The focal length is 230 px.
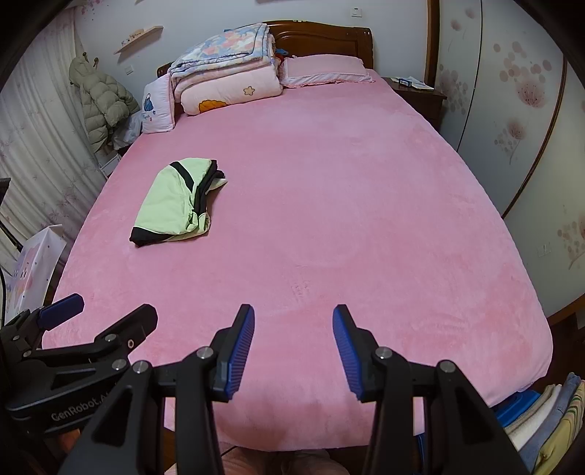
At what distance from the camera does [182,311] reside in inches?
17.16

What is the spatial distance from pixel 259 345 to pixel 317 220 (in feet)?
1.04

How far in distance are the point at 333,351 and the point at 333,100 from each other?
1162mm

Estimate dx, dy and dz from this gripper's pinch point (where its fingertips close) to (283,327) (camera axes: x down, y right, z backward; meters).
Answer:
(0.105, -0.020, -0.270)

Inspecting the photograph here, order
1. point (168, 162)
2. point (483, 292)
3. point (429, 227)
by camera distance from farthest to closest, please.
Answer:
1. point (168, 162)
2. point (429, 227)
3. point (483, 292)

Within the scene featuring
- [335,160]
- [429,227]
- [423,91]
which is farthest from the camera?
[423,91]

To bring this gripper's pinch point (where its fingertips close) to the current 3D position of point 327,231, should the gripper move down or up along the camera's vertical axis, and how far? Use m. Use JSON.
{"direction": "up", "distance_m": 0.080}

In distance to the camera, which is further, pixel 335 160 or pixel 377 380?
pixel 335 160

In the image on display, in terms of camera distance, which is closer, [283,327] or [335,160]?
[283,327]

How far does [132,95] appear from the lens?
1.29 metres

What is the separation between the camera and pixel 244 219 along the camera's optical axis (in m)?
0.57

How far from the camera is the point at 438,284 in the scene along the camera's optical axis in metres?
0.40

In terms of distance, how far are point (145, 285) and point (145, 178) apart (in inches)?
22.64

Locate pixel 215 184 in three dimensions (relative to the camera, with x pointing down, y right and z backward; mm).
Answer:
(-199, -236, -627)

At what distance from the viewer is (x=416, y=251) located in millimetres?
451

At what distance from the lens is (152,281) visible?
0.49 meters

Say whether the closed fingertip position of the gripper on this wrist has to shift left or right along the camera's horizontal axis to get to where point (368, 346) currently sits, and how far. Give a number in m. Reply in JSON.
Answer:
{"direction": "right", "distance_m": 0.033}

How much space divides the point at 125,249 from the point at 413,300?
0.81 m

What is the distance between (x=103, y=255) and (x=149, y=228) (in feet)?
0.92

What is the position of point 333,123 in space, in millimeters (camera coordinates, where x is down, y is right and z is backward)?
(-532, 168, -817)

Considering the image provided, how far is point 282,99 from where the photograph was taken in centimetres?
105.5

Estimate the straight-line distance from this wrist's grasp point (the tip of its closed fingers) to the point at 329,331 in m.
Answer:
0.28

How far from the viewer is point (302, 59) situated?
117.5cm

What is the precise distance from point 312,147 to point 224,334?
0.75 meters

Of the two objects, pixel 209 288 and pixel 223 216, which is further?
pixel 223 216

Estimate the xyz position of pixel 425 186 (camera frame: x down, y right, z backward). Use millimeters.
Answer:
(-191, 389, -562)

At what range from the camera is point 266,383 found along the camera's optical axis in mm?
339
